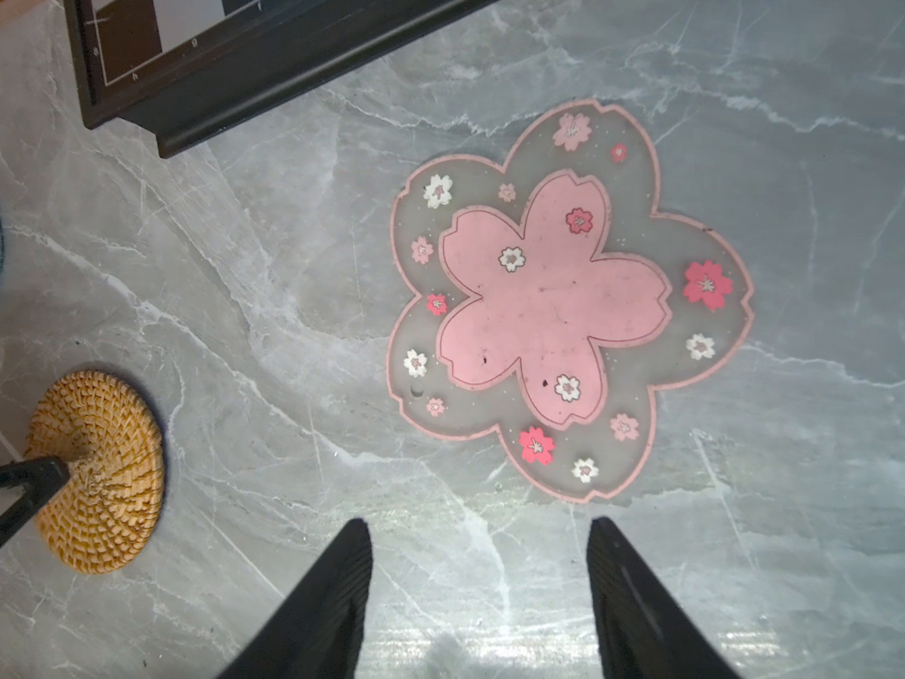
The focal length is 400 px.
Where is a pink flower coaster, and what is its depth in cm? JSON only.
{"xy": [577, 307], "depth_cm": 17.0}
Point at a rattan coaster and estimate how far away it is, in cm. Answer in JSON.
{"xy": [92, 423], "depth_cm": 22.9}
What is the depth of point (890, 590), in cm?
14.2
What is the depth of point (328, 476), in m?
0.197
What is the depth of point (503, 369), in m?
0.177
